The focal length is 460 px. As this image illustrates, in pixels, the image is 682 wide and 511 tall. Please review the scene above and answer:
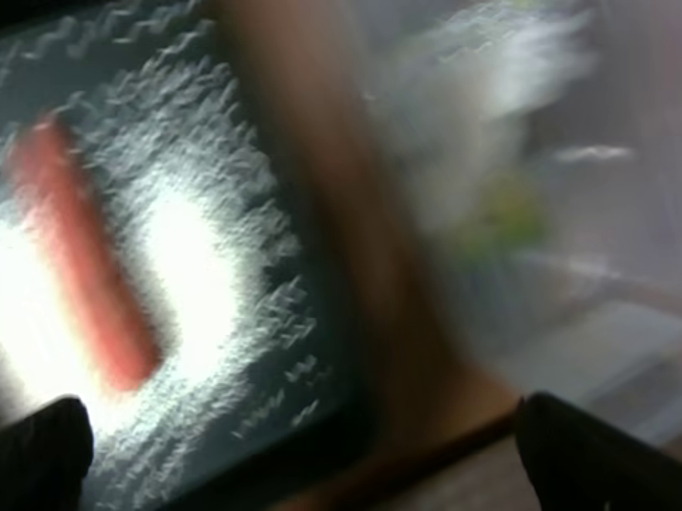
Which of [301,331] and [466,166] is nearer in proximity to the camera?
[301,331]

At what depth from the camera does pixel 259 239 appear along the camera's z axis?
25.3cm

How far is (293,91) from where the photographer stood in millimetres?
251

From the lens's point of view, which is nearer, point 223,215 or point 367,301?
point 223,215

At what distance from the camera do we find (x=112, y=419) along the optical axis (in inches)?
9.32

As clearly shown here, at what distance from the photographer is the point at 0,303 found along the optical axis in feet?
0.704

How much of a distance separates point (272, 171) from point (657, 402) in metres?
0.328

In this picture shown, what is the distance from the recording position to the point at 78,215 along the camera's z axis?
22.2 cm

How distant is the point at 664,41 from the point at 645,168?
8.5cm

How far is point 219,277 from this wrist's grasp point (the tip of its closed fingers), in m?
0.165

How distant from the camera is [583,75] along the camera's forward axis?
0.311m

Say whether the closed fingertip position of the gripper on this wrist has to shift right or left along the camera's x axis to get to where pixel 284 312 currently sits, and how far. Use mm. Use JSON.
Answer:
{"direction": "left", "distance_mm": 23}

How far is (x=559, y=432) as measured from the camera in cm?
8.1

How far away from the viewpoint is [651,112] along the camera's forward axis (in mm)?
331

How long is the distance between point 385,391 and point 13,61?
0.267m

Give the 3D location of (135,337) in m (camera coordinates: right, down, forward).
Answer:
(-0.109, 0.044, 0.237)

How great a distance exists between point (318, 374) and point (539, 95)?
220mm

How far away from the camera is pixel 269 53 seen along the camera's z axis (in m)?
0.245

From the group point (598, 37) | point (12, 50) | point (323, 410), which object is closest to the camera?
point (12, 50)

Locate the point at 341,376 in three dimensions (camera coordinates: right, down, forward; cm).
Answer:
(0.0, 7.2, 27.6)

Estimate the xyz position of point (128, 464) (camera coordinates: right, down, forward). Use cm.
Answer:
(-11.6, 11.5, 24.1)

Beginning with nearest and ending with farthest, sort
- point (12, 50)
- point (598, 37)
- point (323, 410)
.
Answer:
point (12, 50)
point (323, 410)
point (598, 37)

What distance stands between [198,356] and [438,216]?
0.163m

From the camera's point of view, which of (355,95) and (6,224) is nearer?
(6,224)

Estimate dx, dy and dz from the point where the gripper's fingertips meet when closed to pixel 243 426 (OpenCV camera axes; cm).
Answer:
(-4.6, 6.4, 16.5)

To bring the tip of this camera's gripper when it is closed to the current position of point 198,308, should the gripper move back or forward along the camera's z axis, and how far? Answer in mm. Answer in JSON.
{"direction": "forward", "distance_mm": 151}

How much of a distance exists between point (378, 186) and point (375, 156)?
17 mm
